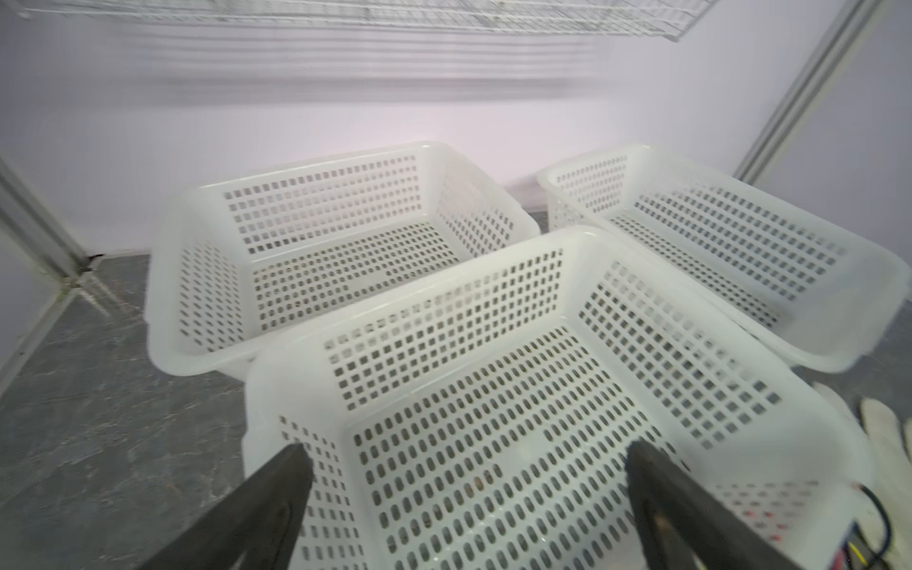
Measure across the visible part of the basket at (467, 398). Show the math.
Physical size ≈ 38.8 cm
Edge pixels: (246, 398), (821, 398)
Size in the image = 821 - 246 = 575 px
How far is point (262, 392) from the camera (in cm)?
20.0
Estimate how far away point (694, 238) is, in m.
0.50
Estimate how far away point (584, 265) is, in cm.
35.8
